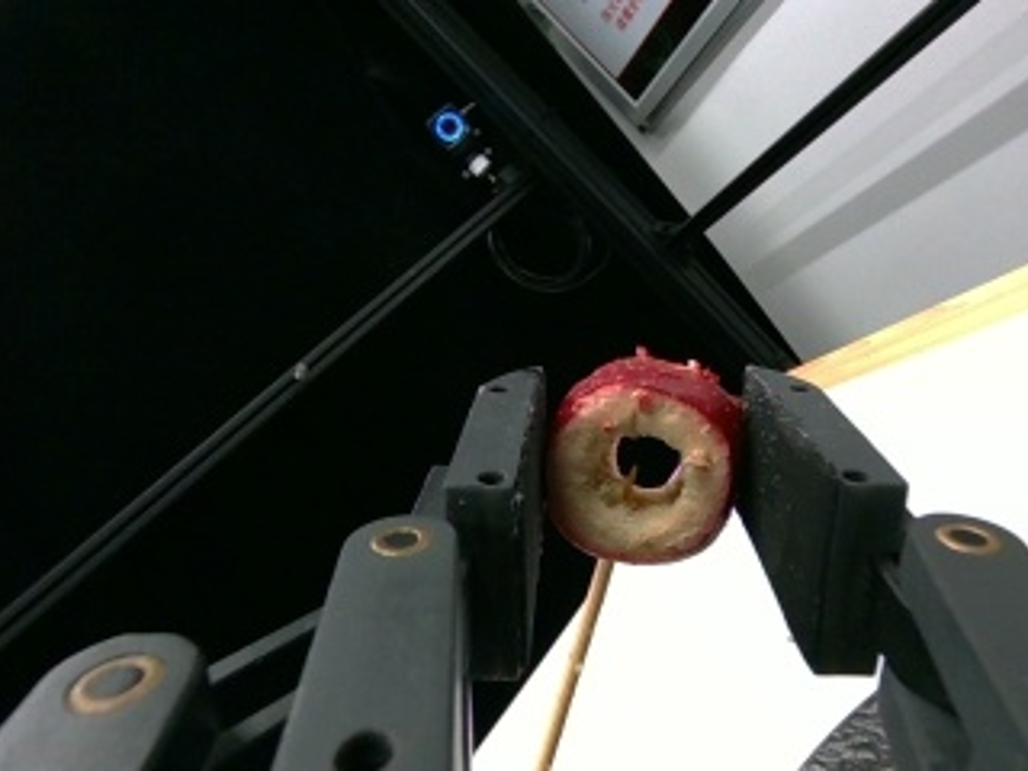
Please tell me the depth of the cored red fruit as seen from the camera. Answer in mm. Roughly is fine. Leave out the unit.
82

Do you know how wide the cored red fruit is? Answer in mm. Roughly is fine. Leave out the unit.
23

